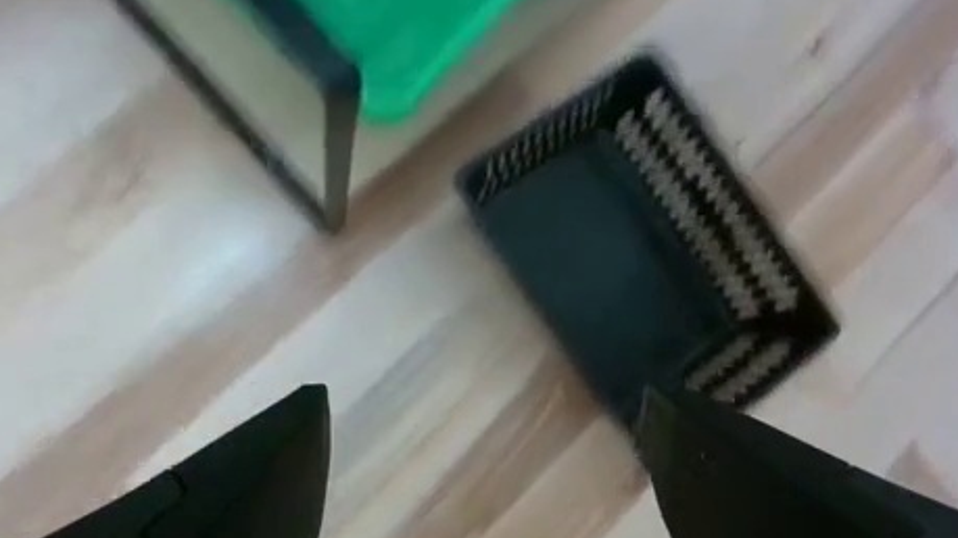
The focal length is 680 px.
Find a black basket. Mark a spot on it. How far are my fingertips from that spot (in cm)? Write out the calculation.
Where the fingertips would meet: at (486, 415), depth: about 11.0 cm
Black basket: at (618, 217), depth: about 35.0 cm
Forward = object depth - fingertip depth = 35.0 - 11.0 = 24.0 cm
Right of the fingertips: about 9.1 cm
Down from the fingertips: about -6.0 cm
Total distance = sqrt(forward^2 + right^2 + down^2) = sqrt(24.0^2 + 9.1^2 + (-6.0)^2) = 26.4 cm
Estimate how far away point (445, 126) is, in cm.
34.1
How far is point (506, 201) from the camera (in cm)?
34.0
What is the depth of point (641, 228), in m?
0.351
